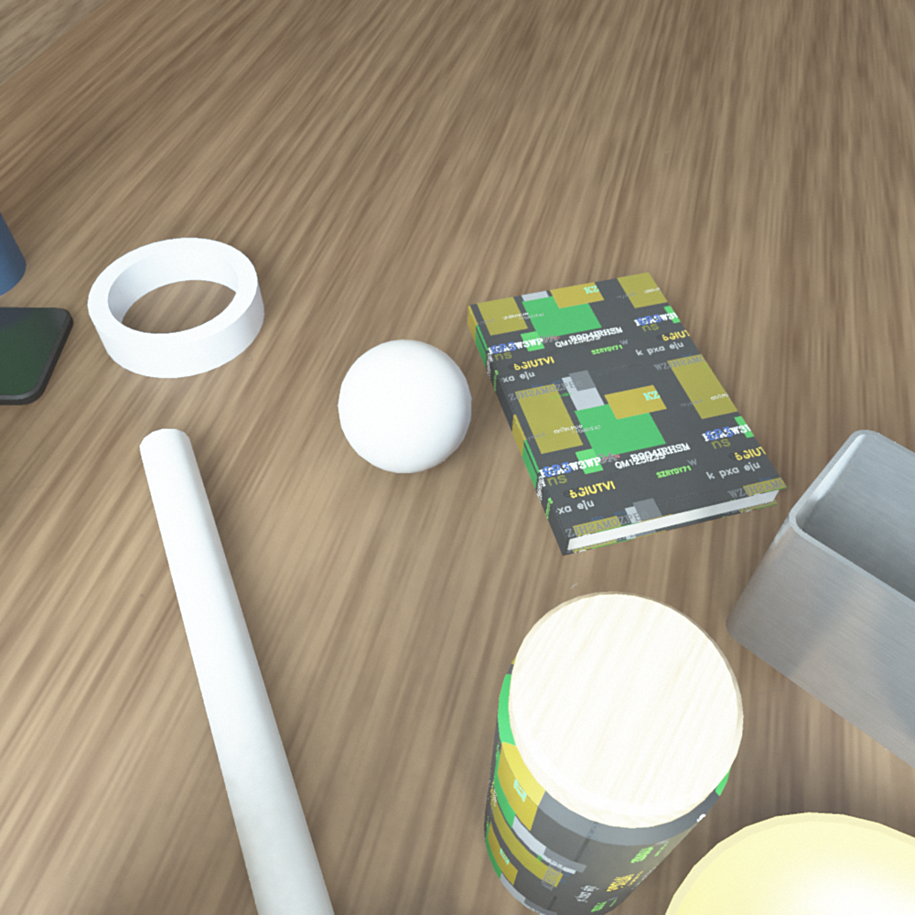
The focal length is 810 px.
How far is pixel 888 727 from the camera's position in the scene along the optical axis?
1.085ft

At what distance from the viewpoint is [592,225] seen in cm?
55.9

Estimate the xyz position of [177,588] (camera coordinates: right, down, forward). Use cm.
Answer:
(-12.6, 5.9, 36.3)

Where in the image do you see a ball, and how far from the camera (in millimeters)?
(404, 406), 377 millimeters

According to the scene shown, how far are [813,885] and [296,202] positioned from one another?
1.642ft

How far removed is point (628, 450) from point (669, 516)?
0.041 m

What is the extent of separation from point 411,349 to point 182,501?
0.429 ft

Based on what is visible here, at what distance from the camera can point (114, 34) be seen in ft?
2.381

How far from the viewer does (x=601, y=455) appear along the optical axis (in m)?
0.415

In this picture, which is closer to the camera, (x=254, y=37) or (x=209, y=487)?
(x=209, y=487)

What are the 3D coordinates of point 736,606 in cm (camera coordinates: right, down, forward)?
(12.5, 6.7, 36.1)

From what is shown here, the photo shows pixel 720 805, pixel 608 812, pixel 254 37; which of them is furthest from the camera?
pixel 254 37

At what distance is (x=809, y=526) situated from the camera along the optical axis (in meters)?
0.385

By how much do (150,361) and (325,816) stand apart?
26.9 cm

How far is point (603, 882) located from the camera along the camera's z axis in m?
0.238

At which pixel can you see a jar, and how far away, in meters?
[606,750], 0.195 meters

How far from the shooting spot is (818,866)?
29.7cm

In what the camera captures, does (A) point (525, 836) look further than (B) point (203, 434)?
No

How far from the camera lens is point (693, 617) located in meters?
0.377
